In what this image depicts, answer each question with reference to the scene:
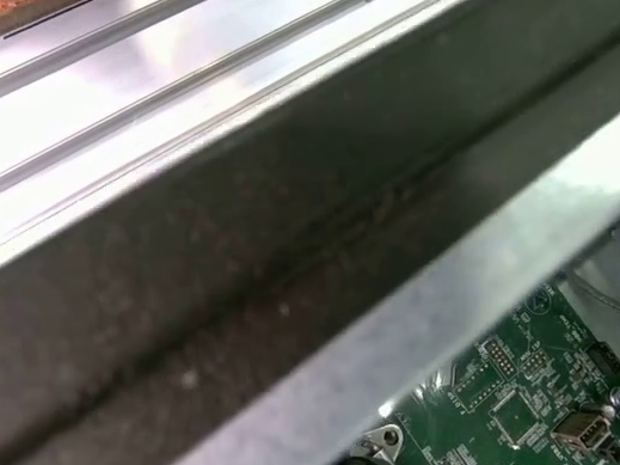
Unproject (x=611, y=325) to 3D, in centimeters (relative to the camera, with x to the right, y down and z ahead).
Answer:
(13.7, 4.3, 21.8)

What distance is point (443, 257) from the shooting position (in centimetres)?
3.0

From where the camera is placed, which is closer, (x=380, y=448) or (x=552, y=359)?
(x=380, y=448)

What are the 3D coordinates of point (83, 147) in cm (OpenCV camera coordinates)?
(-9.7, -3.6, 19.8)

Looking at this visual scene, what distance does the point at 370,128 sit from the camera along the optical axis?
1.16 inches

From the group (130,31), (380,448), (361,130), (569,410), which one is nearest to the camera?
(361,130)

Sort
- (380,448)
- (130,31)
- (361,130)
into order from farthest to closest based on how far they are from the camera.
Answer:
(130,31) > (380,448) > (361,130)

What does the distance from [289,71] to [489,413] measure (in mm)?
174

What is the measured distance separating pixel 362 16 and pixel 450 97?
239 mm

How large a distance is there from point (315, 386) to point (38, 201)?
19.9 cm

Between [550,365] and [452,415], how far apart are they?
48mm

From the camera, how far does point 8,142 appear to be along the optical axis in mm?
191

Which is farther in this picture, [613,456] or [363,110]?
[613,456]

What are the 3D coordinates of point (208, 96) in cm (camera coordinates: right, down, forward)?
(-4.7, -6.3, 21.7)

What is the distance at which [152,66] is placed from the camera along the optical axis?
0.214 metres

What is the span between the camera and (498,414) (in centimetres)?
18.3

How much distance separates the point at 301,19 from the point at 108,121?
107 millimetres

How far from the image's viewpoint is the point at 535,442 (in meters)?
0.183

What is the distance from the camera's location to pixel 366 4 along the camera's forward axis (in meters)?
0.249

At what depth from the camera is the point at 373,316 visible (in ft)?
0.091

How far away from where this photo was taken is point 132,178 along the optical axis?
199 millimetres

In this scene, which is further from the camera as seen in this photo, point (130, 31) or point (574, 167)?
point (130, 31)

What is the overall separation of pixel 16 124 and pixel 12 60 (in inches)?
1.19
